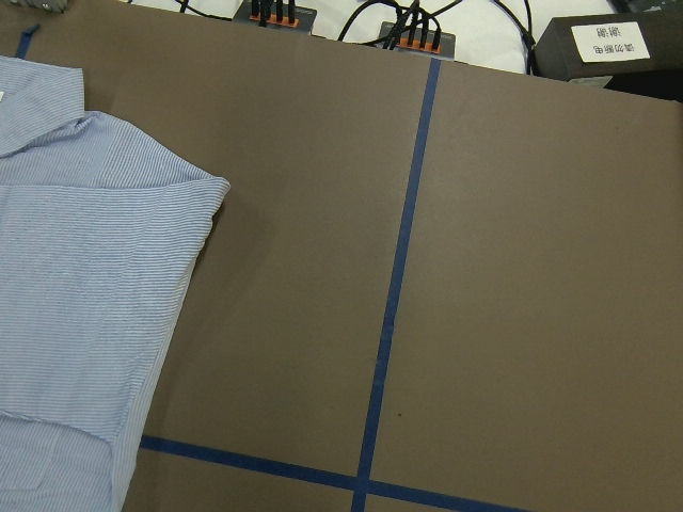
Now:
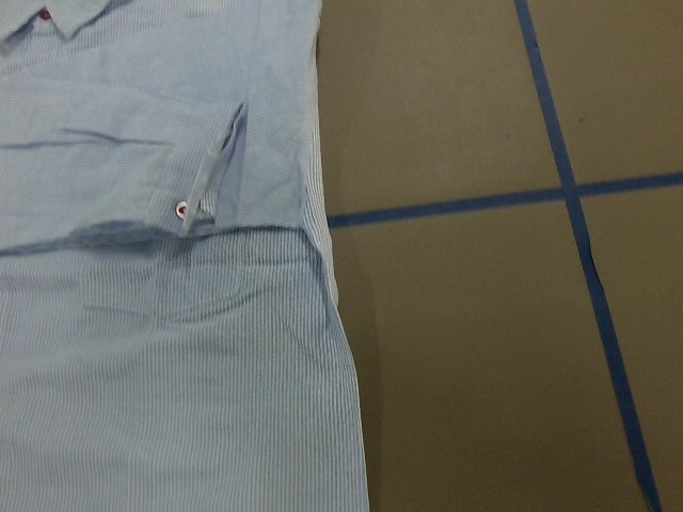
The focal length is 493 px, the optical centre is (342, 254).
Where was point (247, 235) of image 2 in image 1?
[65, 432]
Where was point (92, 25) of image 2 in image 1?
[9, 158]
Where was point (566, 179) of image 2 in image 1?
[362, 471]
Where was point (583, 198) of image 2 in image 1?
[369, 495]
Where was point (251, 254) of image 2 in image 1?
[63, 453]
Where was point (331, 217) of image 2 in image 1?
[147, 436]
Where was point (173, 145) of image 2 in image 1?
[34, 316]
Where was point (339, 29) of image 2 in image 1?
[228, 244]
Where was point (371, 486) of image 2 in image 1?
out of view
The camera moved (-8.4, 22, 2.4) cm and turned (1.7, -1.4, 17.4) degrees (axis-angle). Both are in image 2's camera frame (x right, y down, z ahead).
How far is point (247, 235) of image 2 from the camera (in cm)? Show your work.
In image 1: (65, 432)
Lens distortion: small
With the camera's turn undone = (65, 432) rotated by (-1.7, 1.4, -17.4) degrees = (145, 520)
Shift in y = 520 − 235 = 285 px
Pixels from centre = 520 − 254 = 266 px
Depth = (focal length × move down − pixels from centre × move ahead) / shift = (493 × 22 − 266 × 2.4) / 285 = (10846 − 638.4) / 285 = 10207.6 / 285 = 35.8 cm
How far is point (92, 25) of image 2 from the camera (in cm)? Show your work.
In image 1: (9, 158)
Lens distortion: small
With the camera's turn undone = (9, 158) rotated by (-1.7, 1.4, -17.4) degrees = (16, 274)
Shift in y = 274 − 25 = 249 px
Pixels from centre = 274 − 254 = 20 px
Depth = (focal length × move down − pixels from centre × move ahead) / shift = (493 × 22 − 20 × 2.4) / 249 = (10846 − 48) / 249 = 10798 / 249 = 43.4 cm
